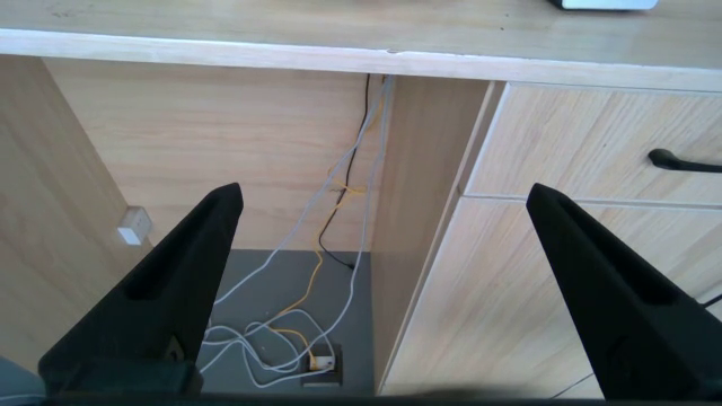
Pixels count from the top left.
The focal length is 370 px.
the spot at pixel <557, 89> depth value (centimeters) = 30.9
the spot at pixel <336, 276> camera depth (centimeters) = 128.8
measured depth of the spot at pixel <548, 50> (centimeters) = 30.5
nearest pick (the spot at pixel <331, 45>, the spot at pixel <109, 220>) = spot at pixel <331, 45>
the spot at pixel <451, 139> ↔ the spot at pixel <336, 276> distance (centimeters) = 92.9
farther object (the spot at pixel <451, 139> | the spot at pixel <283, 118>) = spot at pixel <283, 118>
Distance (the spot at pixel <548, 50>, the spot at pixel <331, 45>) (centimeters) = 17.9
